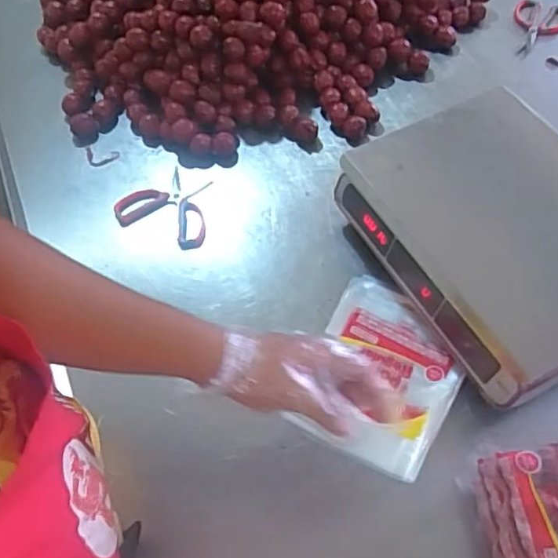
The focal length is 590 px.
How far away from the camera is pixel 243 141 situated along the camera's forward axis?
0.924 meters

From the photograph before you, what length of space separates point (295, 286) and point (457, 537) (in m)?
0.342

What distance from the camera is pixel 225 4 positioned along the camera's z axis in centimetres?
91.7

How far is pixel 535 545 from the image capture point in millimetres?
513

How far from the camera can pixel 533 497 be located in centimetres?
53.3

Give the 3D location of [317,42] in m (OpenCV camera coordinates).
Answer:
(0.062, -0.379, 0.948)

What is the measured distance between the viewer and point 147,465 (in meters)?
0.663

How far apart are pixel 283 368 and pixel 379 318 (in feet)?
0.864

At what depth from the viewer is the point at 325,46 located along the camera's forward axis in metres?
0.952

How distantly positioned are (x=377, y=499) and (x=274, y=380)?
24.6cm

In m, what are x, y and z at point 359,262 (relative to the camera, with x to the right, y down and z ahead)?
(0.106, -0.022, 0.784)

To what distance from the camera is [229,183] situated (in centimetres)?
88.5

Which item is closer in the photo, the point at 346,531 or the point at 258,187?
the point at 346,531

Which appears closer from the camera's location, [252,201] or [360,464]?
[360,464]

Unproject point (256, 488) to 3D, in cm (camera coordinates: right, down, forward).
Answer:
(-2.6, 23.4, 66.8)

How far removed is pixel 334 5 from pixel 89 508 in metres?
0.822

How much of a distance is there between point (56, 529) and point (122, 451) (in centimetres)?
29.0

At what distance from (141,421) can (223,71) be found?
55.2cm

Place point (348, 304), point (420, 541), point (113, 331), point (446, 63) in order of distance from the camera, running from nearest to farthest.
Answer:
point (113, 331)
point (420, 541)
point (348, 304)
point (446, 63)

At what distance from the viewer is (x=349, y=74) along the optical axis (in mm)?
966

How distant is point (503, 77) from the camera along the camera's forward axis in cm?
97.3

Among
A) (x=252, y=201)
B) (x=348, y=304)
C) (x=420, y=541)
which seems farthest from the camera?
(x=252, y=201)

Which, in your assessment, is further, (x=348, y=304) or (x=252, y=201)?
(x=252, y=201)
